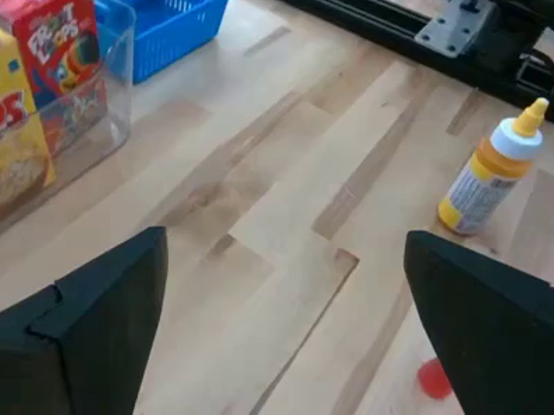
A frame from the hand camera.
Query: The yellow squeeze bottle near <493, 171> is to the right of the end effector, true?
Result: Yes
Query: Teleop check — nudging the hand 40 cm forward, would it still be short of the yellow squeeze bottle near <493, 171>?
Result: No
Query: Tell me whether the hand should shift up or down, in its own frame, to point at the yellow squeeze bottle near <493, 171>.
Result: Down
